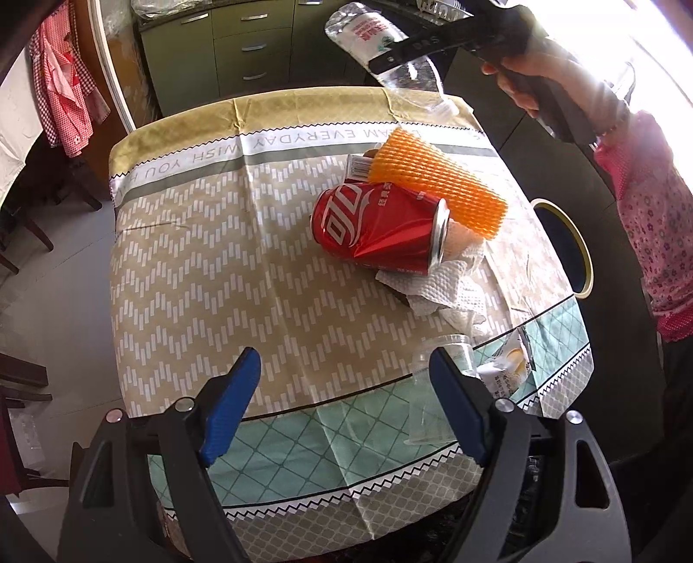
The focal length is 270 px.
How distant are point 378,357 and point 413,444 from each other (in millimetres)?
90

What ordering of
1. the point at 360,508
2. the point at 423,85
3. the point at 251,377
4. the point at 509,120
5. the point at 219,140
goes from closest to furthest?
the point at 251,377 → the point at 360,508 → the point at 423,85 → the point at 219,140 → the point at 509,120

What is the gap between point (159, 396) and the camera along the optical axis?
183 millimetres

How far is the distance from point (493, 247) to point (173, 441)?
1.158 feet

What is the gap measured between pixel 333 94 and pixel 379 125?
0.290 feet

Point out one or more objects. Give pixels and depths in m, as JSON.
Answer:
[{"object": "table", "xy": [182, 243], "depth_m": 0.239}]

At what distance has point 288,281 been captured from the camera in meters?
0.24

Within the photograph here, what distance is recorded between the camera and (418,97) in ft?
0.72

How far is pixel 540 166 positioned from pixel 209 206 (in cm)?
93.0

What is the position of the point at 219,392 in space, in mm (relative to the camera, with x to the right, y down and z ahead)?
(-47, 41, 86)

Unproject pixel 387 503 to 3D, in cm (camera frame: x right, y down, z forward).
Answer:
(4.0, 20.0, 18.0)

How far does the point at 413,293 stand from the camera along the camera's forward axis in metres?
0.21

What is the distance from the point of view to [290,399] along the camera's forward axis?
0.674 feet

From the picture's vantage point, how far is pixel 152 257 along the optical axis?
0.748ft

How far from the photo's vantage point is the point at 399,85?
0.21 metres

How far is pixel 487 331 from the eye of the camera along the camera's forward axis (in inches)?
10.04

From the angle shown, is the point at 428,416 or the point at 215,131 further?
the point at 215,131

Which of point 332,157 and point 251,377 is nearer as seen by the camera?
point 251,377
